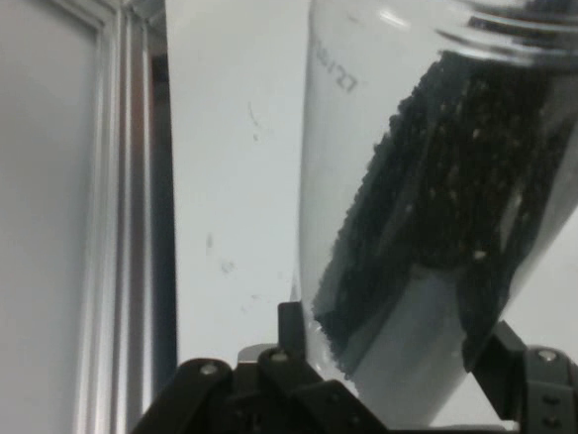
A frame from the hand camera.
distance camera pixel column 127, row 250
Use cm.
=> Measured from the camera, pixel column 127, row 250 is 68.2 cm away.
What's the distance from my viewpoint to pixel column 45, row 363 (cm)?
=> From the viewpoint of this photo, pixel column 45, row 363 is 59.6 cm away.
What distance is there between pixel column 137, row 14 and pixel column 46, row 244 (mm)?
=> As the crow flies, pixel column 137, row 14 to pixel column 46, row 244 is 429 mm.
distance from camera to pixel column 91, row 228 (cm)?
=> The z-distance from the camera to pixel column 91, row 228 is 70.6 cm.
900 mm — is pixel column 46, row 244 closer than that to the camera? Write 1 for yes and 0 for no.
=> 1
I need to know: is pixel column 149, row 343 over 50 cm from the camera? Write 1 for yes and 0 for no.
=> 1
